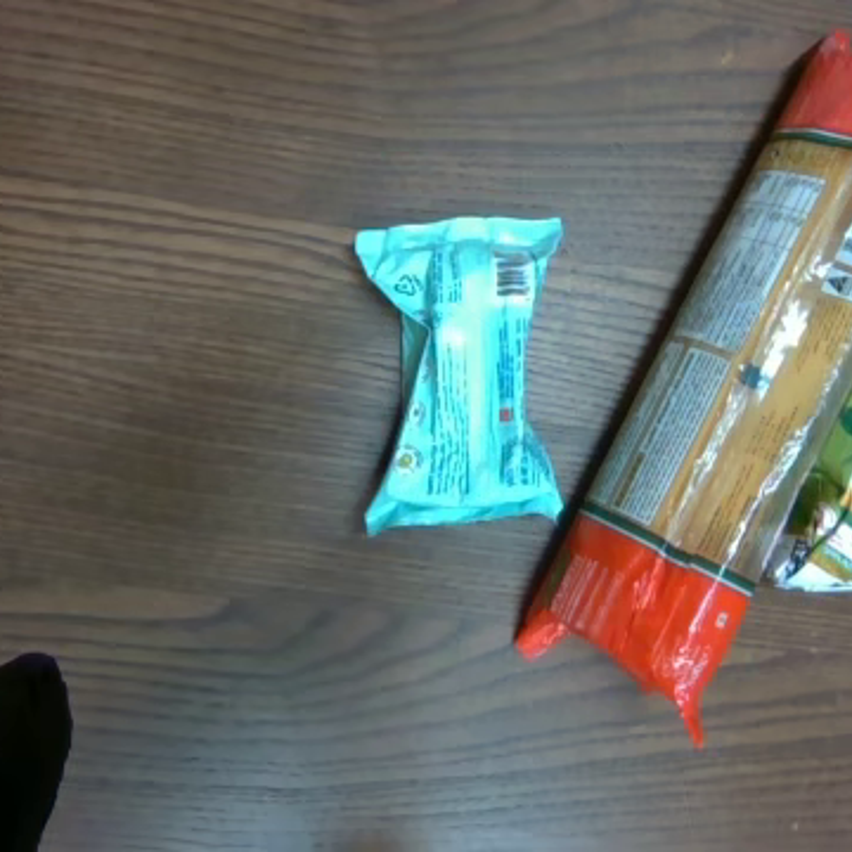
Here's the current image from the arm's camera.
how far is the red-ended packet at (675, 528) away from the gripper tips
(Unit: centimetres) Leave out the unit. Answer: 22.1
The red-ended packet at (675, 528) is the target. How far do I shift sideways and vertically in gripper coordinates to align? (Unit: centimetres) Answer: 8.4 to the right and 9.5 down
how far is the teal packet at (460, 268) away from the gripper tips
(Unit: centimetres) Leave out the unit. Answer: 22.8
